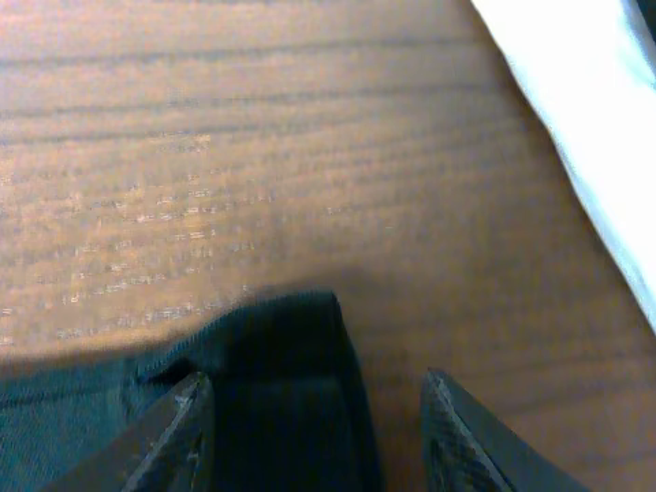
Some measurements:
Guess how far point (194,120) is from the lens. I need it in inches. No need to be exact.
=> The distance between the camera and point (194,120) comes out to 5 in.
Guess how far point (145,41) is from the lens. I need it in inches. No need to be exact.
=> The distance between the camera and point (145,41) comes out to 6 in.
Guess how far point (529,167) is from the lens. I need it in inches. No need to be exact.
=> The distance between the camera and point (529,167) comes out to 5 in.
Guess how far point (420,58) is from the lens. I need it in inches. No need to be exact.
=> The distance between the camera and point (420,58) comes out to 5 in.
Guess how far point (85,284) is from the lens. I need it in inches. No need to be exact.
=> The distance between the camera and point (85,284) comes out to 5 in.
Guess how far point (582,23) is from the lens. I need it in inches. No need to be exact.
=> The distance between the camera and point (582,23) comes out to 5 in.
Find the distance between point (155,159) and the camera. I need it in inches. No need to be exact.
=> Measured from the camera, point (155,159) is 5 in away.
